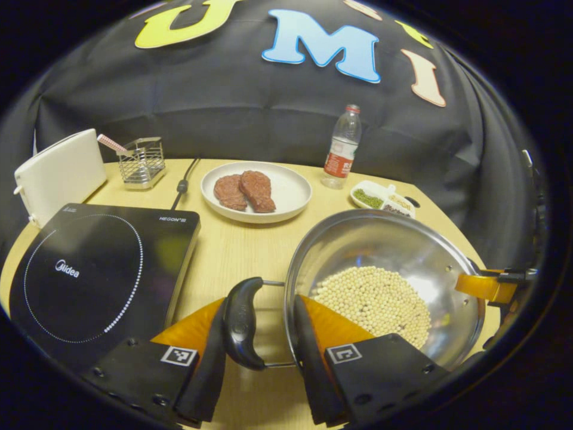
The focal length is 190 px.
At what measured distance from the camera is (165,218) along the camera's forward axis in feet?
0.669

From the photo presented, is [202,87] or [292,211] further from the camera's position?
[202,87]

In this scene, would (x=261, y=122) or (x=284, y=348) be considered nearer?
(x=284, y=348)

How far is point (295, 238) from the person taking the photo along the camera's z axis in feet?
1.001

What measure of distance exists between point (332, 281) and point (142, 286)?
8.27 inches

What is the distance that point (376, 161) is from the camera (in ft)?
1.916

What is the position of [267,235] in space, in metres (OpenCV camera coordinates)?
(-0.030, 0.036, 0.301)

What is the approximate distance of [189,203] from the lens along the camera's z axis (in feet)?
1.083

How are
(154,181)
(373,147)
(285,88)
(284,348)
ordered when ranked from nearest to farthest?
(284,348)
(154,181)
(285,88)
(373,147)

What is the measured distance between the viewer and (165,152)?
470 millimetres

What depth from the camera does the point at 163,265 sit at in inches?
5.97

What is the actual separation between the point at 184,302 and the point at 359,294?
21.3cm

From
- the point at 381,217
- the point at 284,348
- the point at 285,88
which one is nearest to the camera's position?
the point at 284,348

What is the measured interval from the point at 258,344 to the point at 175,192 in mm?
359

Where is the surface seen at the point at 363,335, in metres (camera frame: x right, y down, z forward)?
(0.048, 0.076, 0.081)

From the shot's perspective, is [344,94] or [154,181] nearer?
[154,181]

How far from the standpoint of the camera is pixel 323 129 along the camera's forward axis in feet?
1.690

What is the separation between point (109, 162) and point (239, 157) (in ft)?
1.637

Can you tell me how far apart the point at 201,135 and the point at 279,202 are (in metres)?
0.341

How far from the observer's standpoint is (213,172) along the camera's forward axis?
0.389 m

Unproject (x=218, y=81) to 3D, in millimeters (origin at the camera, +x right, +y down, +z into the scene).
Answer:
(-164, -418, 374)

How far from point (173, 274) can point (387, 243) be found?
0.272m

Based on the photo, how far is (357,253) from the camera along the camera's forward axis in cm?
24.4
